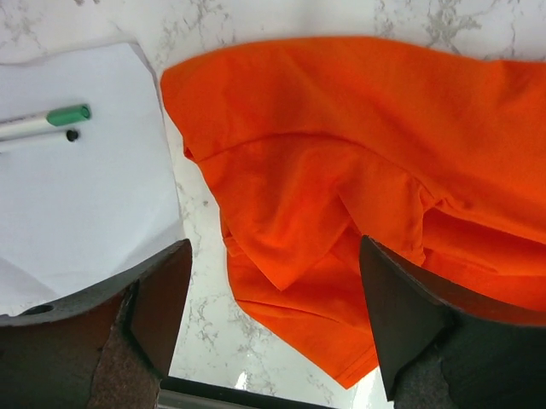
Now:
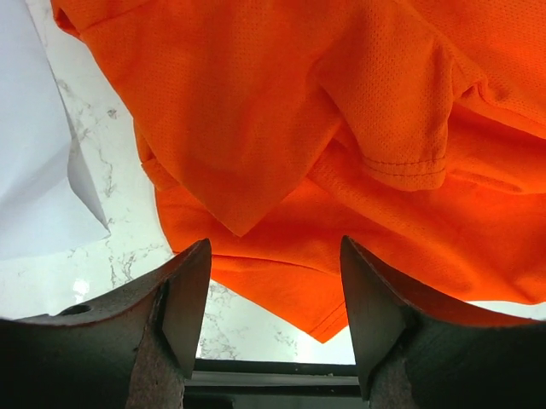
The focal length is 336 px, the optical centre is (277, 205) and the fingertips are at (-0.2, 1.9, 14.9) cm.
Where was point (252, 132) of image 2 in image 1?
[292, 223]
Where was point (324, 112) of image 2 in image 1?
[340, 211]
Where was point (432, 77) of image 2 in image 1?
[406, 196]
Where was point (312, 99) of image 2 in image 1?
[332, 203]
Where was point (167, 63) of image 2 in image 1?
[244, 181]
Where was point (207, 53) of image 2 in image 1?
[267, 178]
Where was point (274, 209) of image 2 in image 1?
[307, 273]
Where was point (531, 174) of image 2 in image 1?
[503, 260]
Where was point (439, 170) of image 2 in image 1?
[417, 255]
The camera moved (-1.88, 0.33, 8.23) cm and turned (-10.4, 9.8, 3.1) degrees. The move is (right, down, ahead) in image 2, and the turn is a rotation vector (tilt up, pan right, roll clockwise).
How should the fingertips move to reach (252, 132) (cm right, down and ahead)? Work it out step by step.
Match in image 1: (292, 223)
Lens distortion: small
Corrected for the turn = (292, 223) rotated by (10.4, -9.8, -3.1) degrees = (233, 162)
Parallax in y = 162 - 132 = 30 px
Pixels from centre = 162 - 205 = -43 px
Depth = (focal length × move down - pixels from centre × move ahead) / parallax = (336 × 0.33 - (-43) × 8.23) / 30 = (110.88 - (-353.89)) / 30 = 464.77 / 30 = 15.5 cm
Right of the camera = (x - centre x) × depth / focal length = (252 - 277) × 15.5 / 336 = -1.2 cm
Down from the camera = (y - centre y) × depth / focal length = (132 - 205) × 15.5 / 336 = -3.4 cm
From the fingertips = (right, down, depth) - fingertips = (-1.2, -3.4, 15.5) - (-0.2, 1.9, 14.9) = (-1.0, -5.3, 0.6) cm
Between the fingers? no
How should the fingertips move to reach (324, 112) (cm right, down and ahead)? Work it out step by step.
Match in image 1: (340, 211)
Lens distortion: small
Corrected for the turn = (340, 211) rotated by (10.4, -9.8, -3.1) degrees = (281, 148)
Parallax in x = 281 - 324 = -43 px
Pixels from centre = 281 - 277 = 4 px
Depth = (focal length × move right - pixels from centre × move ahead) / parallax = (336 × (-1.88) - 4 × 8.23) / (-43) = (-631.68 - 32.92) / (-43) = -664.6 / (-43) = 15.5 cm
Right of the camera = (x - centre x) × depth / focal length = (324 - 277) × 15.5 / 336 = 2.2 cm
Down from the camera = (y - centre y) × depth / focal length = (112 - 205) × 15.5 / 336 = -4.3 cm
From the fingertips = (right, down, depth) - fingertips = (2.2, -4.3, 15.5) - (-0.2, 1.9, 14.9) = (2.4, -6.2, 0.6) cm
Between the fingers? no
